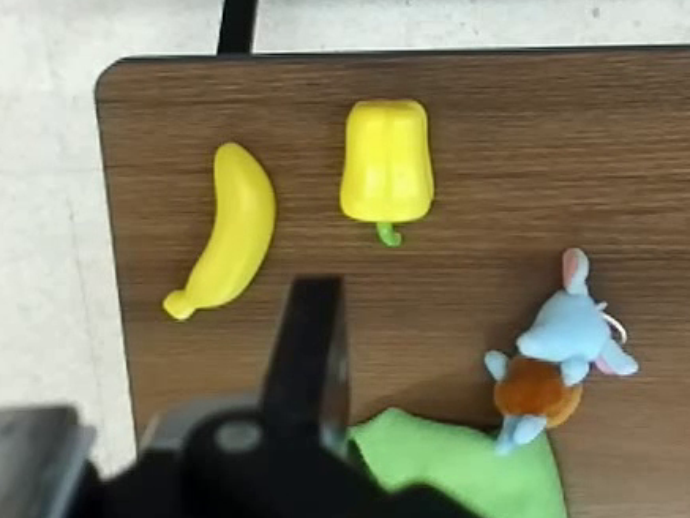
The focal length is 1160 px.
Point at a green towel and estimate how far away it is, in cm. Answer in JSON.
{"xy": [417, 450], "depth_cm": 61.9}
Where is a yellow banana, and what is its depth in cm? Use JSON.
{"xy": [242, 221], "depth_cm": 57.0}
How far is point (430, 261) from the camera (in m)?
0.605
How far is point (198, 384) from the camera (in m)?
0.634
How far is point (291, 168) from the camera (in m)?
0.582
